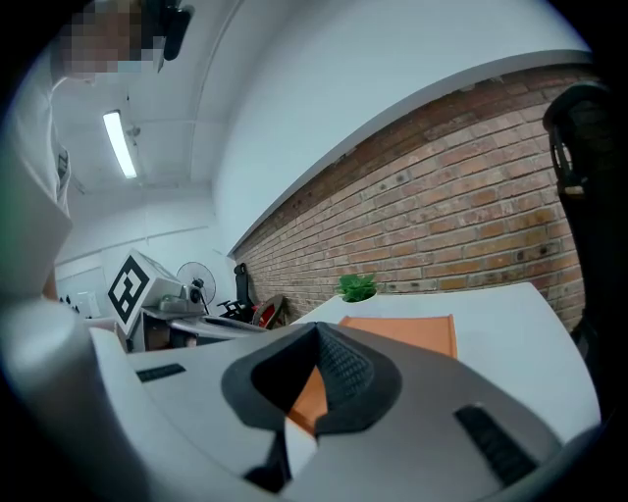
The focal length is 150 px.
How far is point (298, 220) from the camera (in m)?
1.08
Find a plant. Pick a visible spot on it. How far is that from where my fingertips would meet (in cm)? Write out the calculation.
Where the fingertips would meet: pixel (306, 320), depth ≈ 10.7 cm
Plant: pixel (356, 288), depth ≈ 39.5 cm
Forward = object depth - fingertip depth = 39.5 - 10.7 = 28.8 cm
Right of the fingertips ≈ 11.9 cm
Down from the fingertips ≈ 5.2 cm
Straight-line distance = sqrt(forward^2 + right^2 + down^2) = sqrt(28.8^2 + 11.9^2 + 5.2^2) = 31.6 cm
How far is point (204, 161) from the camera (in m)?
2.11
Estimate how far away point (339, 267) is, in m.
0.90
